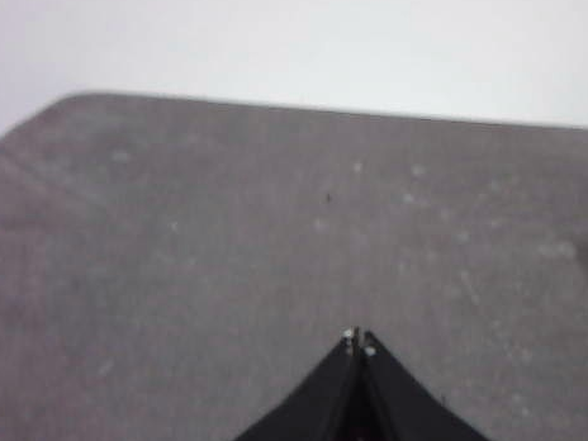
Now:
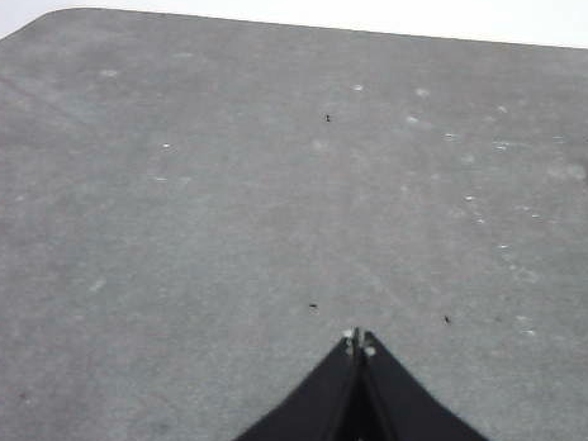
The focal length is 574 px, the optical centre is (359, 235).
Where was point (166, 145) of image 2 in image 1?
[174, 226]
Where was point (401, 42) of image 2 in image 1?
[397, 123]
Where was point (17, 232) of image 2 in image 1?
[30, 314]
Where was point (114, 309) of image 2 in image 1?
[122, 391]
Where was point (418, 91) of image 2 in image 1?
[415, 171]
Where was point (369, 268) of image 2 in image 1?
hidden
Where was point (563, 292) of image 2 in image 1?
[555, 370]
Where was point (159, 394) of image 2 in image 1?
out of view
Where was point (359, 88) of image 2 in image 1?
[358, 168]
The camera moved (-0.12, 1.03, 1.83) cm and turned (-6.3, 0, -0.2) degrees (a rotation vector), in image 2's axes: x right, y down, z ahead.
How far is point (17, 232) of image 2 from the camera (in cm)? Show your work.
Same point in image 1: (30, 314)
Lens distortion: small
With the camera's turn undone = (30, 314) rotated by (6.3, 0, 0.2) degrees = (33, 249)
Parallax in y = 249 - 232 = 17 px
Pixels from centre = 249 - 235 = 14 px
Depth = (focal length * move down - pixels from centre * move ahead) / parallax = (574 * 1.03 - 14 * 1.83) / 17 = (591.22 - 25.62) / 17 = 565.6 / 17 = 33.3 cm
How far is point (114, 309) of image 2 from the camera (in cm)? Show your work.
Same point in image 1: (122, 391)
Lens distortion: small
With the camera's turn undone = (122, 391) rotated by (6.3, 0, 0.2) degrees = (127, 324)
Parallax in y = 324 - 309 = 15 px
Pixels from centre = 324 - 235 = 89 px
Depth = (focal length * move down - pixels from centre * move ahead) / parallax = (574 * 1.03 - 89 * 1.83) / 15 = (591.22 - 162.87) / 15 = 428.35 / 15 = 28.6 cm
